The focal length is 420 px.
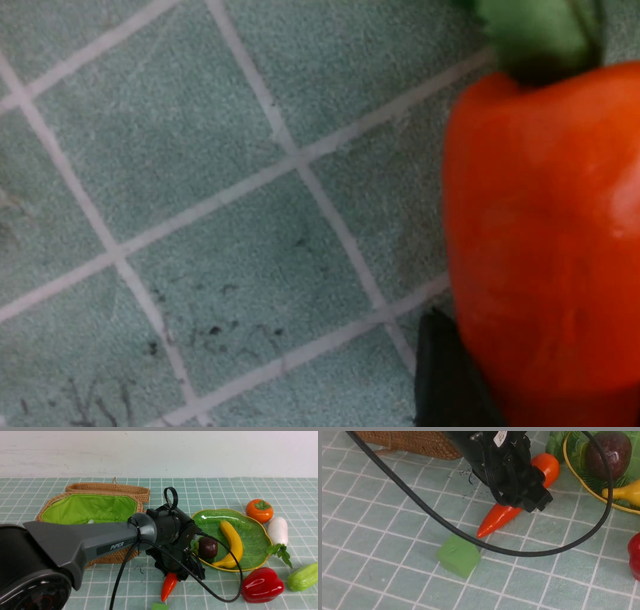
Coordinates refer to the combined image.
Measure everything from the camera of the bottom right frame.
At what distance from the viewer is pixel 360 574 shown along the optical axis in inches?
22.14

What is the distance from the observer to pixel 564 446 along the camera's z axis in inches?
21.39

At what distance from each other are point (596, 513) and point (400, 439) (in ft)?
1.041

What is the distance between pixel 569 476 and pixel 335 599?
342 mm

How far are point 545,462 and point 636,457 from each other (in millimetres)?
131

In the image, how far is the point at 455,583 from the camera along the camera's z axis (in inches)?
20.34

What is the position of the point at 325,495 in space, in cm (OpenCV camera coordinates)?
(-23.3, -3.9, 66.6)

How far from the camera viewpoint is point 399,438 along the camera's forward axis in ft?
2.109

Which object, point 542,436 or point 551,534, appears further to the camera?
point 542,436

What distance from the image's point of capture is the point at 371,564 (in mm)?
567

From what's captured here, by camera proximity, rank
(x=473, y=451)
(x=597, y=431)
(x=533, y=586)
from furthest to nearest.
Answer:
(x=597, y=431)
(x=533, y=586)
(x=473, y=451)

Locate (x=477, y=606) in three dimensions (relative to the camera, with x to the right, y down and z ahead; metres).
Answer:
(-0.004, 0.101, 0.491)

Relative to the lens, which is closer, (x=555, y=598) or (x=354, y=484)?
(x=555, y=598)

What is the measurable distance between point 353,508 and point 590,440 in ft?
1.165

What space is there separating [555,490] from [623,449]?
10.4 centimetres

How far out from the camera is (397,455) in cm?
67.7

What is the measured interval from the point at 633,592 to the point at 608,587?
0.028 m

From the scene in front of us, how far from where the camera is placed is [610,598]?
1.477 ft

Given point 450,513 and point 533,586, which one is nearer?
point 533,586

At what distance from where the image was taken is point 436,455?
64.0 centimetres

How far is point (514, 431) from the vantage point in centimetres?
43.4

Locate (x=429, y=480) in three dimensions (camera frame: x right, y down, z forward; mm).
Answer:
(-74, -59, 627)

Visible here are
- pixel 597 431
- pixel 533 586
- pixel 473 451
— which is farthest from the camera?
pixel 597 431
